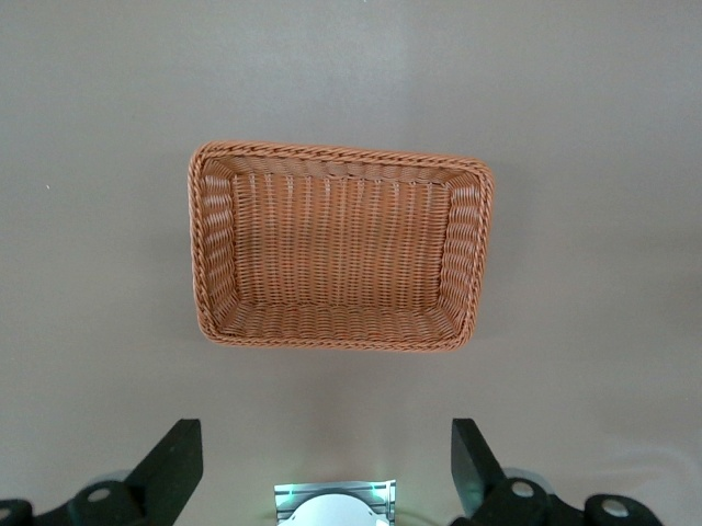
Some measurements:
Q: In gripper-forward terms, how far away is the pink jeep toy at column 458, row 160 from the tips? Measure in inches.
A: not in frame
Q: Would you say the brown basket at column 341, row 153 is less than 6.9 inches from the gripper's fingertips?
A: no
